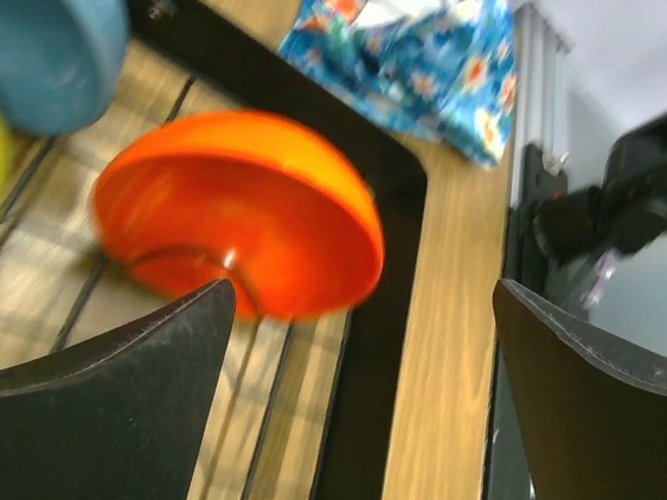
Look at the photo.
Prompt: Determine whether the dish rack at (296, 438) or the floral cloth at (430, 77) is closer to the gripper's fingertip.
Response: dish rack

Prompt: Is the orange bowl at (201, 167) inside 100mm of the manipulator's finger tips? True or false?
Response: true

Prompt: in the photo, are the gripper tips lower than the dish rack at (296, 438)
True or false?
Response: false

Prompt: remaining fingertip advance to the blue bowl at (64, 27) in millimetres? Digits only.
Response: 71

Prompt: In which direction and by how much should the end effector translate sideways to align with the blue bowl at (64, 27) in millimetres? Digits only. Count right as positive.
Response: -101

